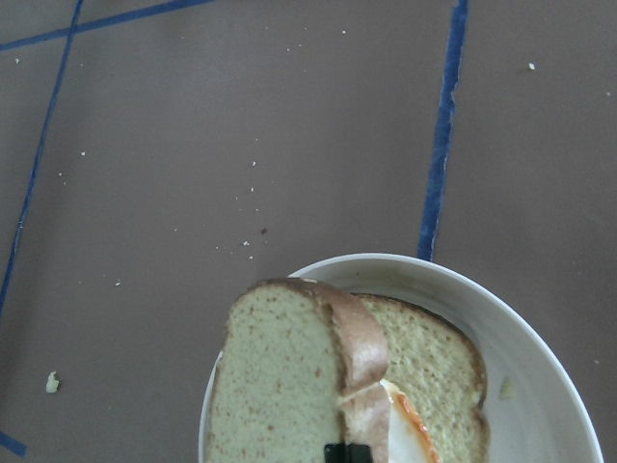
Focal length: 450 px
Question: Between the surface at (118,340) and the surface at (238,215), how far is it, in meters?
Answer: 0.141 meters.

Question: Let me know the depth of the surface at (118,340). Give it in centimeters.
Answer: 34.5 centimeters.

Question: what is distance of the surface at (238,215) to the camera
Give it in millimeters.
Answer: 314 millimeters.

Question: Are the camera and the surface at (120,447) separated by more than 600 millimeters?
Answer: No.

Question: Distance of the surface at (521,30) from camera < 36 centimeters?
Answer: Yes.

